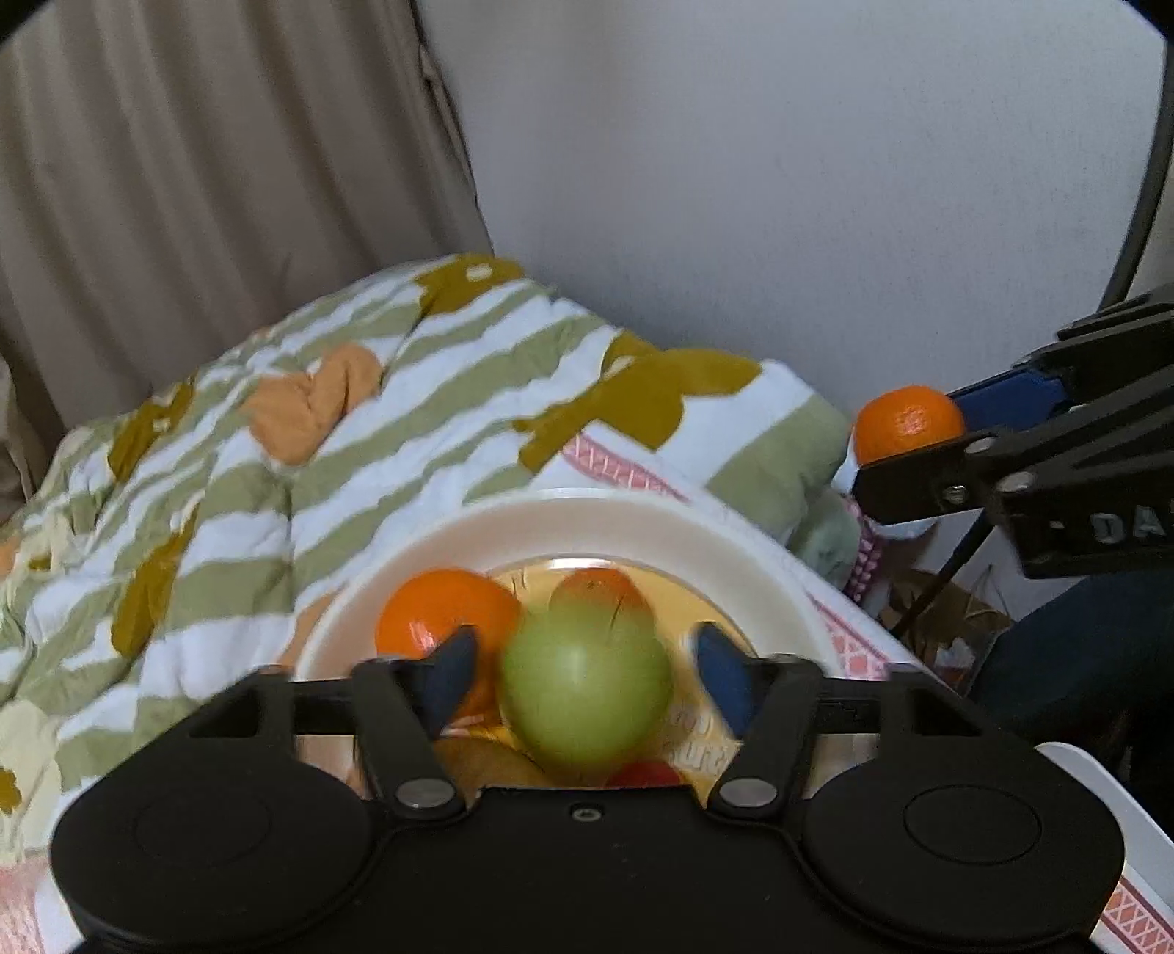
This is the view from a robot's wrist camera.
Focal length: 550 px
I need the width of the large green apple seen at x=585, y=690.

Approx. 5.2 cm.

